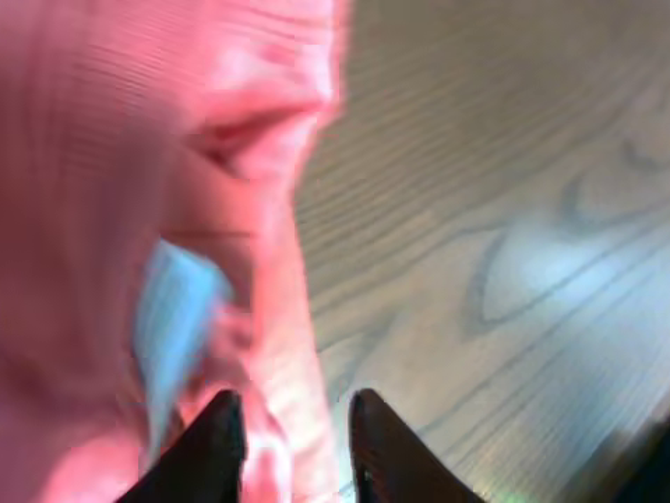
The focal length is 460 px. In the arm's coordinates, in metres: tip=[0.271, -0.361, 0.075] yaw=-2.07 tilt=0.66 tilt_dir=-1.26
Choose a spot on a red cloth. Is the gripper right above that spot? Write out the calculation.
Red cloth: at (31, 210)
Where the gripper would land: (192, 345)
Gap right in the picture ≈ -0.052 m
Gap up in the picture ≈ 0.047 m
Picture right, in the arm's axes = (cos(yaw), sin(yaw)) = (cos(-2.07), sin(-2.07)) = (-0.479, -0.878)
Picture up, in the arm's axes = (-sin(yaw), cos(yaw)) = (0.878, -0.479)
Move = gap right × picture right + gap up × picture up = -0.052 × (-0.479, -0.878) + 0.047 × (0.878, -0.479) = (0.066, 0.023) m
New position = tip + move = (0.271, -0.361) + (0.066, 0.023) = (0.337, -0.338) m
Distance to move = √(0.066² + 0.023²) = 0.070 m
Lined up (within 0.02 m)? 0.070 ≥ 0.02, so no
